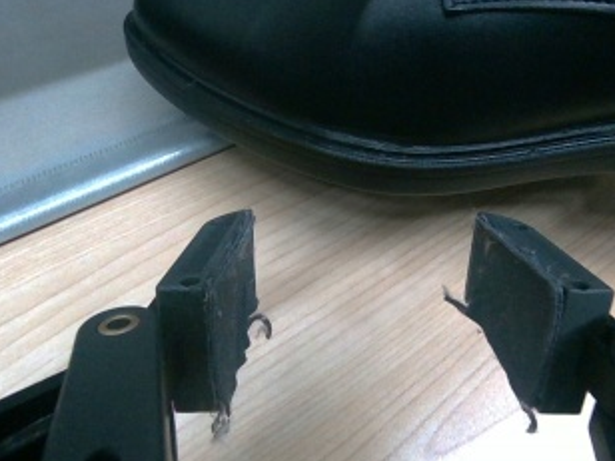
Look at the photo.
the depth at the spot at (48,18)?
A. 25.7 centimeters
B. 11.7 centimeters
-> A. 25.7 centimeters
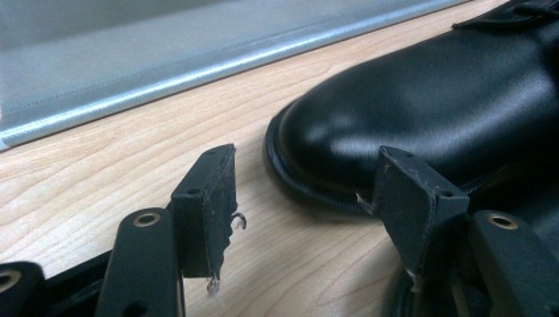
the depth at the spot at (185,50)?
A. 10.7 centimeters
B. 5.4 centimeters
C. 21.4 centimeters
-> C. 21.4 centimeters
